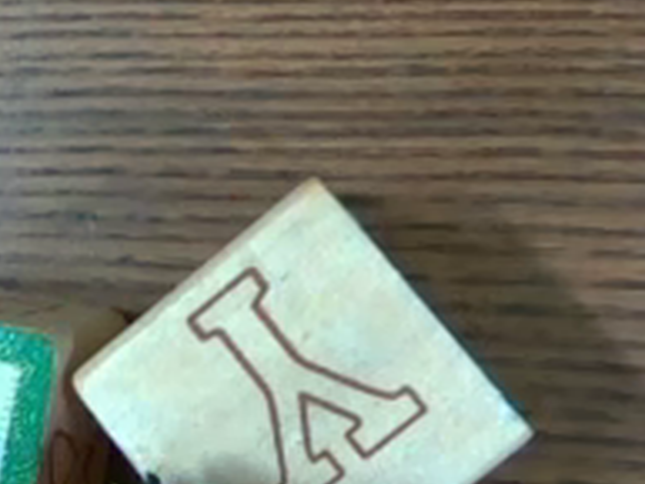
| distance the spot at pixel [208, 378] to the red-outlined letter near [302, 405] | 0.009 m. |
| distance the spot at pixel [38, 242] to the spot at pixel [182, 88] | 0.026 m. |
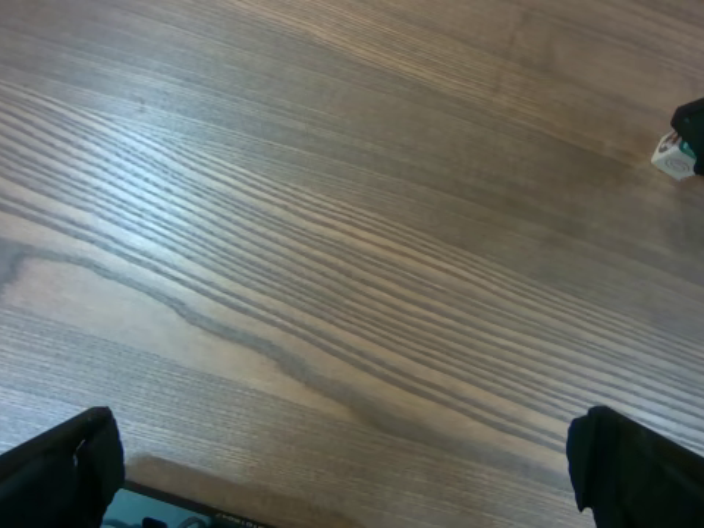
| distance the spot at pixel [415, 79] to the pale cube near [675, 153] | 0.216 m. |
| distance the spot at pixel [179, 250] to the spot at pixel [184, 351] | 0.073 m. |
